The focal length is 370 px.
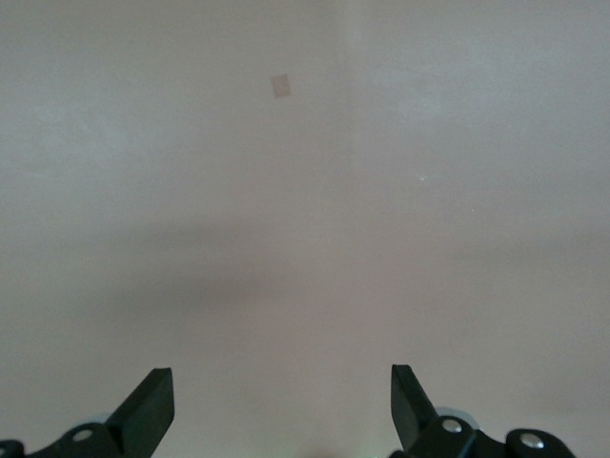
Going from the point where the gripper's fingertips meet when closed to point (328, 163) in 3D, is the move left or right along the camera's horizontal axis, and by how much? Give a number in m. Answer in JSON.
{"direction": "right", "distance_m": 0.040}

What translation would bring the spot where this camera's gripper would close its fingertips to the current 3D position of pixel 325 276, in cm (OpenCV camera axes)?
(3.8, 0.6, 42.0)

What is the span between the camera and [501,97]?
52.2cm

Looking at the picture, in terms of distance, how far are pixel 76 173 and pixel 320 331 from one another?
1.479ft

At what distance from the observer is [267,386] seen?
63.0 centimetres

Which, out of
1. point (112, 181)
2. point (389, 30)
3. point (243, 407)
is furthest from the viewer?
point (243, 407)

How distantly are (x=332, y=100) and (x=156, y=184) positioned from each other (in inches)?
11.36

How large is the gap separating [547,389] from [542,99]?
474 millimetres

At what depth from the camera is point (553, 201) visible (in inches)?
21.77

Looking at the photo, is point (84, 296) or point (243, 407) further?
point (243, 407)

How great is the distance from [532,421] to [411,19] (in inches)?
26.86

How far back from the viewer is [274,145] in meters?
0.541

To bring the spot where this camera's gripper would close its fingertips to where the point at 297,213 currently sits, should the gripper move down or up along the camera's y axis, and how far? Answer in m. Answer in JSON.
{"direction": "up", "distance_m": 0.092}

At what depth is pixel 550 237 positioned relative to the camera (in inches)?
22.25

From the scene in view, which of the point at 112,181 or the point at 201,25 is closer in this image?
the point at 201,25

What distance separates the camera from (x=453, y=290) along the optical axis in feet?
1.924

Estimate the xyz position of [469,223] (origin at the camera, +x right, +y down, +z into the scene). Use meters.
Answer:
(0.247, -0.014, 0.562)

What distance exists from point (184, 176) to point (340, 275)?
0.928 feet

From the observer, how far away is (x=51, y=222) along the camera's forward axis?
571 millimetres

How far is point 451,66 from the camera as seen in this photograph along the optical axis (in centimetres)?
51.4

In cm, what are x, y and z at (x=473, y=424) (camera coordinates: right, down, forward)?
(28.9, 33.4, 64.1)

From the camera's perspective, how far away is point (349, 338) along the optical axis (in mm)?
608

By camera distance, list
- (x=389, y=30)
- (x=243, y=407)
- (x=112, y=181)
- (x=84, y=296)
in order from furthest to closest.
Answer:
(x=243, y=407), (x=84, y=296), (x=112, y=181), (x=389, y=30)

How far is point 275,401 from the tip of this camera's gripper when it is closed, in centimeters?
52.6

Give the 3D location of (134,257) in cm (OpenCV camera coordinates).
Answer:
(-27.4, 3.8, 58.1)

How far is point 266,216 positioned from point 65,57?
360 mm
